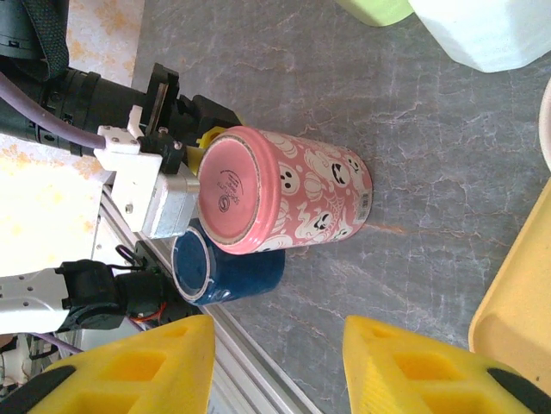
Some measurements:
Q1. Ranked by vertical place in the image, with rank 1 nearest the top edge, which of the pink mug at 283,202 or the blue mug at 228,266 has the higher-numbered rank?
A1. the blue mug

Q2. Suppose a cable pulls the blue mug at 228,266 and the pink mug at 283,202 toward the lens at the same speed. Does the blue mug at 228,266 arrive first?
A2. no

